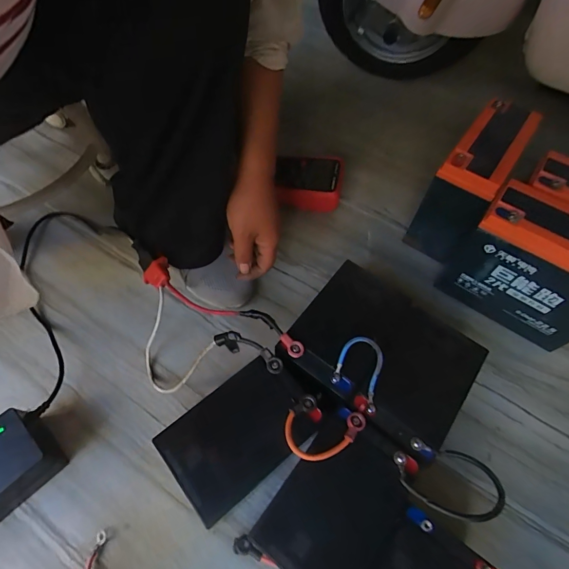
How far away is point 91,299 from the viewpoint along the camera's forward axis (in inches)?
21.75

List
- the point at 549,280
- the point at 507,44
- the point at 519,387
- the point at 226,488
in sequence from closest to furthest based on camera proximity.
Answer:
the point at 226,488, the point at 549,280, the point at 519,387, the point at 507,44

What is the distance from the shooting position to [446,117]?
2.535 ft

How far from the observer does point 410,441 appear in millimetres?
377

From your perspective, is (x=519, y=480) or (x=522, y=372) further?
(x=522, y=372)

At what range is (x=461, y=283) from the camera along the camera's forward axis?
537mm

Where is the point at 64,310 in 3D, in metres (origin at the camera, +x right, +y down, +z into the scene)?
(-0.318, 0.037, 0.538)

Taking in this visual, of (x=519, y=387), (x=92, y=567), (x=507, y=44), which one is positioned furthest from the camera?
(x=507, y=44)

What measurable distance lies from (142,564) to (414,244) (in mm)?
538

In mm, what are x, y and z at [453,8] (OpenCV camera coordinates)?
(272, -444, 601)

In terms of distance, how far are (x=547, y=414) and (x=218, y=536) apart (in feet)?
1.458

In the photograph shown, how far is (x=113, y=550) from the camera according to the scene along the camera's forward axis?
398 mm

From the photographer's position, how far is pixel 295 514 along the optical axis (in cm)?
33.8

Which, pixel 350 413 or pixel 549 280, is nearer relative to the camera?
pixel 350 413

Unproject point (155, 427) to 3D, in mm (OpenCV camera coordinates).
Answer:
(-159, 177, 461)

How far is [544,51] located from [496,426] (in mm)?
524

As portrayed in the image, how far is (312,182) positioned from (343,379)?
348mm

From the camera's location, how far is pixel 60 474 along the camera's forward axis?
1.426 feet

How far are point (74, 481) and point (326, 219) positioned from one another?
503 mm

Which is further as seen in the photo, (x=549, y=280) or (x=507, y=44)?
(x=507, y=44)

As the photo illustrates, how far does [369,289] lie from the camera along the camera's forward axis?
45.8 cm

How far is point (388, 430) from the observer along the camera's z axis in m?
0.382

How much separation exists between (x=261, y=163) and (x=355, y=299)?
0.633 feet
